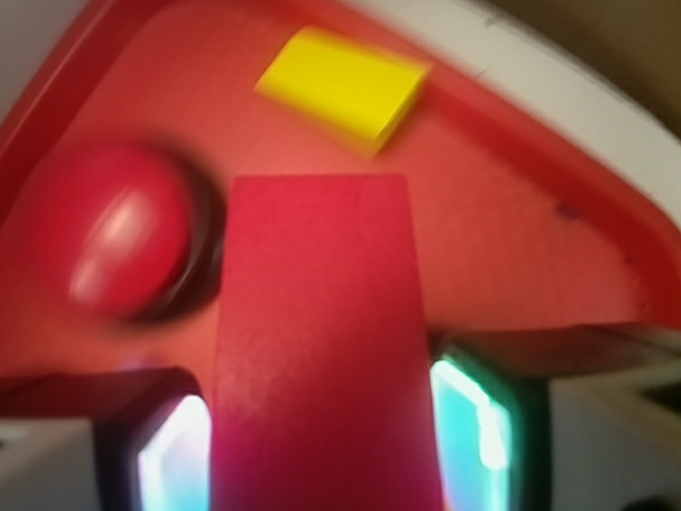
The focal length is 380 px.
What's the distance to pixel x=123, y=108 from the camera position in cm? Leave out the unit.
17.2
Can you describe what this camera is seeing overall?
A close-up looks down into a red container with a pale rim, holding a flat red rectangular object, a rounded shiny red object with a dark base, and a small yellow block. Dark gripper fingers with glowing bluish-white patches reach in from the lower left and lower right, on either side of the rectangular object.
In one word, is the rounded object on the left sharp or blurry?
Blurry
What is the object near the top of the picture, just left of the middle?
A small yellow block
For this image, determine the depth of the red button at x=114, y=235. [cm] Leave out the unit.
13.4
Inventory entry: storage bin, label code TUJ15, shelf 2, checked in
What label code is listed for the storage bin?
The storage bin's label code is TUJ15.
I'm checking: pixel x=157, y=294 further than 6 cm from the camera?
yep
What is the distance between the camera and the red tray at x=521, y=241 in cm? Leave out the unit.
16.0
